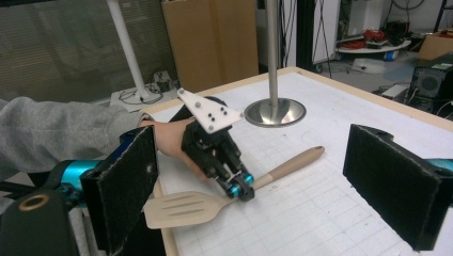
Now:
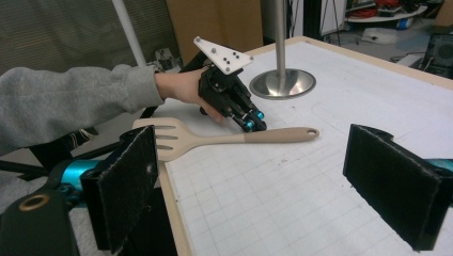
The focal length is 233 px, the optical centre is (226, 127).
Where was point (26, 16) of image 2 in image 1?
[30, 37]
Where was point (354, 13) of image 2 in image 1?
[344, 44]
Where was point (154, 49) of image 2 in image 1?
[153, 71]
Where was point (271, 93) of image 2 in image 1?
[265, 121]
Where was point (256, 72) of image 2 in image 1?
[251, 99]
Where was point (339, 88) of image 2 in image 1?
[327, 117]
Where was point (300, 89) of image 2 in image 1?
[291, 117]
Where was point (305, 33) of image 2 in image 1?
[297, 63]
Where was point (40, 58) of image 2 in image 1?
[39, 76]
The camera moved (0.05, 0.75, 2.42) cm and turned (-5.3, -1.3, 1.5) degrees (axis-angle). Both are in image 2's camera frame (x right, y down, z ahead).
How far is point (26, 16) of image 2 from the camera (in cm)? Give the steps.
Same point in image 1: (30, 37)
Lens distortion: small
Without the rotation = (30, 37) rotated by (5.3, 1.3, -1.5) degrees = (29, 19)
Shift in x = 29 - 26 = 3 px, too small to triangulate
Estimated depth ≈ 212.9 cm
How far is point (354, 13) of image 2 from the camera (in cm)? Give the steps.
Same point in image 1: (344, 44)
Lens distortion: small
Without the rotation = (344, 44) rotated by (5.3, 1.3, -1.5) degrees = (353, 14)
Shift in x = 353 - 354 = -1 px, too small to triangulate
Estimated depth ≈ 278.2 cm
